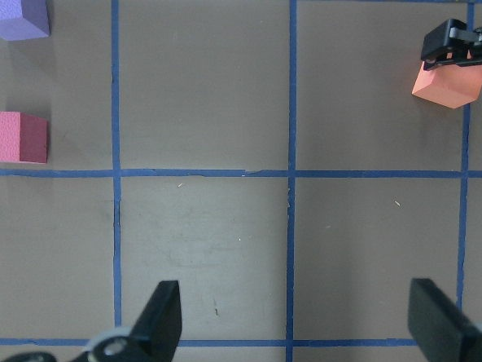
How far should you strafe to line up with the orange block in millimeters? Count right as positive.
205
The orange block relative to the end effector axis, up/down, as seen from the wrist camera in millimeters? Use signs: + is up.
105
